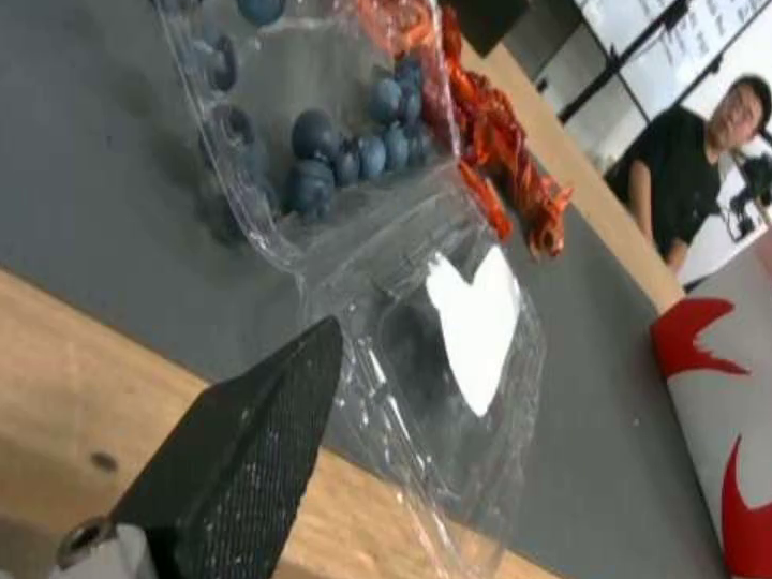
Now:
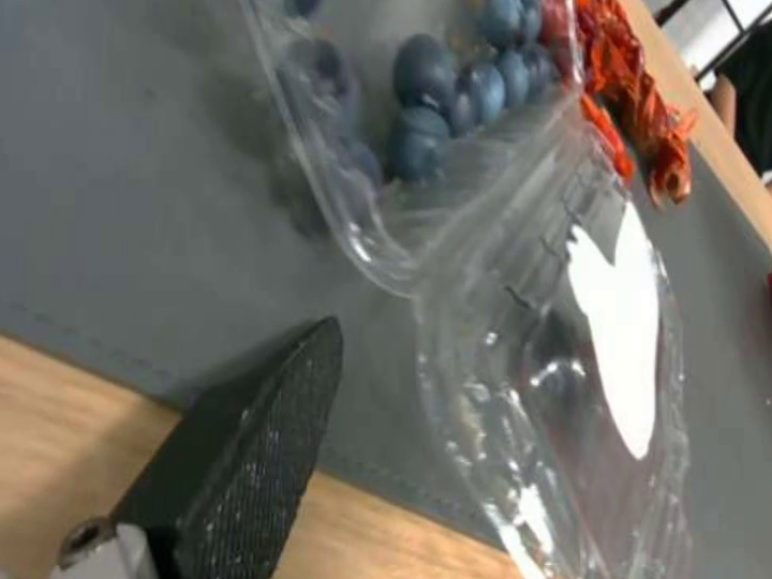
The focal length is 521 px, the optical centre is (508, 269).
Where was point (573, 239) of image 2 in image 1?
[434, 261]
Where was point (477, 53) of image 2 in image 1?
[368, 128]
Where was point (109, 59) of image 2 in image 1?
[82, 116]
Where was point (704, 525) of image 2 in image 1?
[556, 497]
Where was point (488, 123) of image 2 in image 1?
[371, 179]
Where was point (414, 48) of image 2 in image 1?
[307, 118]
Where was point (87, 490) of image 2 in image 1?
[68, 371]
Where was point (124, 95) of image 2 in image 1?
[92, 140]
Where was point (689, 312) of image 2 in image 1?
[560, 343]
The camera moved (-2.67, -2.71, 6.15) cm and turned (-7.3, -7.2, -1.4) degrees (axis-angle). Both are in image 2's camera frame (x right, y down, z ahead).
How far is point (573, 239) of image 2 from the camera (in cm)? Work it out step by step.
Match in image 1: (434, 261)
Lens distortion: small
Corrected for the turn = (434, 261) rotated by (7.3, 7.2, 1.4) degrees = (501, 193)
Parallax in x = 501 - 573 = -72 px
Pixels from centre = 501 - 508 = -7 px
Depth = (focal length * move right - pixels from centre * move ahead) / parallax = (521 * (-2.67) - (-7) * 6.15) / (-72) = (-1391.07 - (-43.05)) / (-72) = -1348.02 / (-72) = 18.7 cm
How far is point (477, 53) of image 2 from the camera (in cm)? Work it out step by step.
Match in image 1: (368, 128)
Lens distortion: small, but non-square pixels can throw off triangulation
Estimated depth: about 21.8 cm
